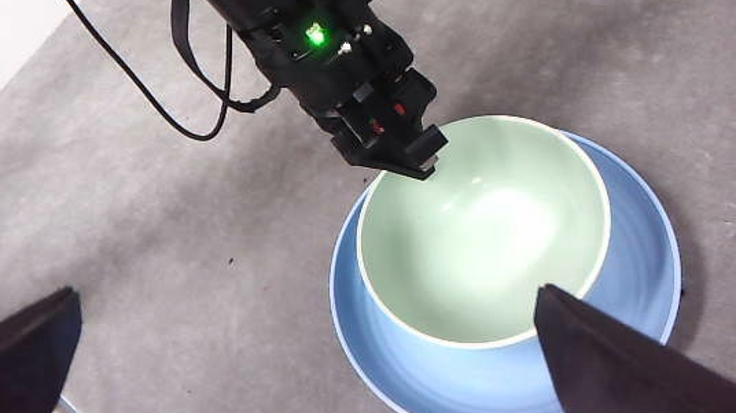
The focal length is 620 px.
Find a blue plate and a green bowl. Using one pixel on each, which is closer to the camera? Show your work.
Blue plate: at (481, 395), depth ≈ 34.5 cm
Green bowl: at (459, 247), depth ≈ 39.4 cm
Comparison: 34.5 < 39.4
Closer: blue plate
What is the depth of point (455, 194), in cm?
40.4
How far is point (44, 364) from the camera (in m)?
0.108
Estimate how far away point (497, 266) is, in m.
0.378
